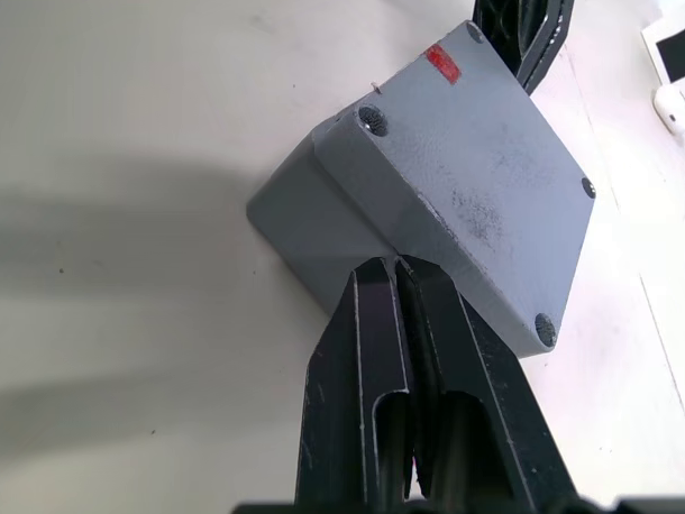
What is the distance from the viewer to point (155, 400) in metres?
0.095

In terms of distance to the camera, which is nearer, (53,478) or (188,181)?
(53,478)

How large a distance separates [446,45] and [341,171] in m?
0.061

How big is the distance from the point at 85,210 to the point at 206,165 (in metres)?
0.033

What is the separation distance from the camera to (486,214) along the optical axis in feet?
0.346

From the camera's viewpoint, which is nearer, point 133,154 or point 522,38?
point 133,154

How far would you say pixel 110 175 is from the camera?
0.104 m

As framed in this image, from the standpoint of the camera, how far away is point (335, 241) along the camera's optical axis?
112 millimetres

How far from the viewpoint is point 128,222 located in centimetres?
10.3

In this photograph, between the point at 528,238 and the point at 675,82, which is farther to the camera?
the point at 675,82

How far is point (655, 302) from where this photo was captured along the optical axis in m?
0.275

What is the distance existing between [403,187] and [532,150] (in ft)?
0.202

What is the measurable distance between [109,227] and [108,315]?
2.1cm

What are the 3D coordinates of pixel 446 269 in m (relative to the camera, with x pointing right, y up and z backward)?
(0.024, -0.003, -0.102)

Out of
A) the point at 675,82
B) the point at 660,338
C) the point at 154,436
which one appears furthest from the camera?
the point at 675,82

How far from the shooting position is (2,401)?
81mm

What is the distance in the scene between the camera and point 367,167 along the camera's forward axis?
9.5 cm

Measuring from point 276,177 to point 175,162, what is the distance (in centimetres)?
2.8

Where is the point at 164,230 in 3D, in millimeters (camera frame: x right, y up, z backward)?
(-44, 7, -108)

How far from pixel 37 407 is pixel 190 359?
3.0 cm

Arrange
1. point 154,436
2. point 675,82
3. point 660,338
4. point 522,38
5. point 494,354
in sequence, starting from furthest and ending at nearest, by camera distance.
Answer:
point 675,82 > point 660,338 > point 522,38 > point 154,436 > point 494,354

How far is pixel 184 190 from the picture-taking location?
114mm

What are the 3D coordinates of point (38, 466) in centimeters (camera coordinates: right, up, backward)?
(-5.7, -3.9, -8.1)
